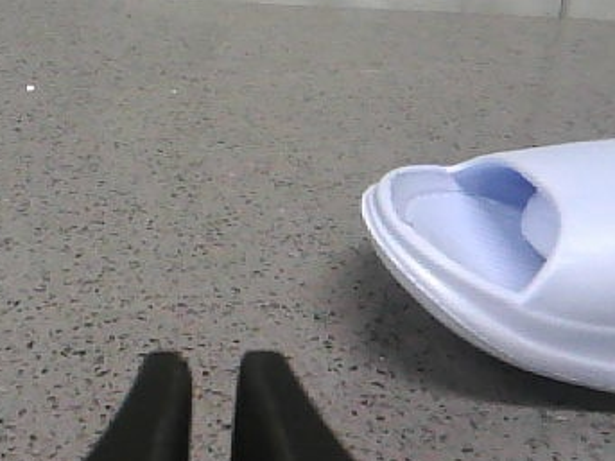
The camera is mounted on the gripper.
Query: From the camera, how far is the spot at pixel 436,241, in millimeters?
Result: 276
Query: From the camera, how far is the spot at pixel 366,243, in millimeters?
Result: 330
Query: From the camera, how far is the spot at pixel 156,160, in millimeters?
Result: 374
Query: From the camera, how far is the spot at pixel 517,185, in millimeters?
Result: 303
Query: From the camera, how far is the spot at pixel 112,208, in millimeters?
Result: 332
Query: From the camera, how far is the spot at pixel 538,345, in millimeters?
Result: 256
